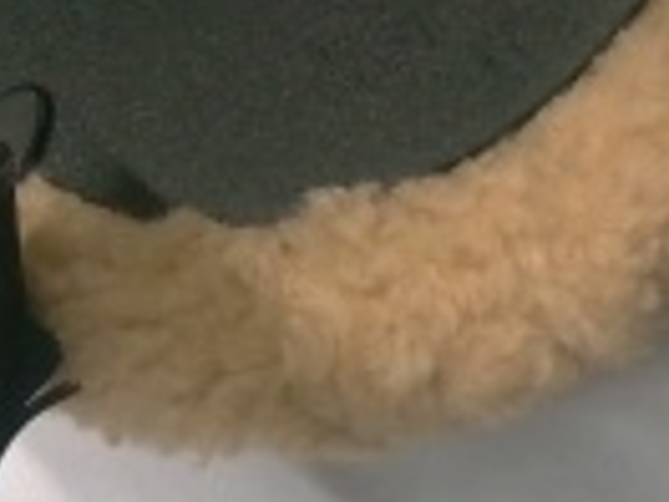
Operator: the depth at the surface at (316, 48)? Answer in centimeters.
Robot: 9.5 cm
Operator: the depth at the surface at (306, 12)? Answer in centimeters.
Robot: 9.5 cm
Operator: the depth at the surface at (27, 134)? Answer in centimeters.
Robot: 10.1 cm
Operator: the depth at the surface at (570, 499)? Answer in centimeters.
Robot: 11.2 cm
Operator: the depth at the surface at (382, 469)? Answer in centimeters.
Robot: 11.8 cm
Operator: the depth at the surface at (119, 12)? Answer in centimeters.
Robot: 10.0 cm
